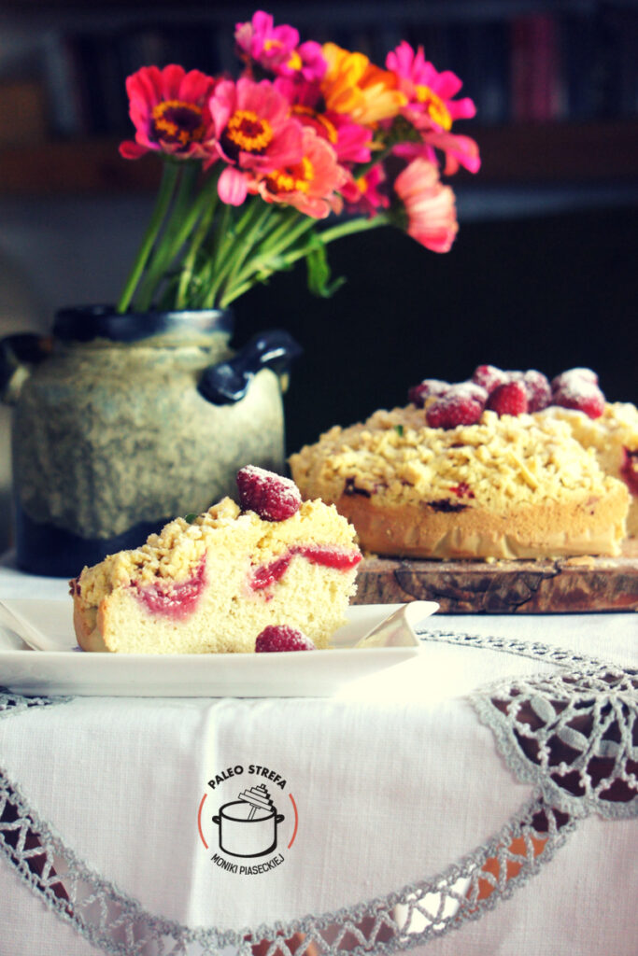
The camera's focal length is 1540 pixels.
What's the camera depth reading for the raspberry seen at column 267, row 493? Answer: Approximately 57.8 centimetres.
longest dimension the raspberry seen at column 267, row 493 Answer: Approximately 2.6 centimetres.
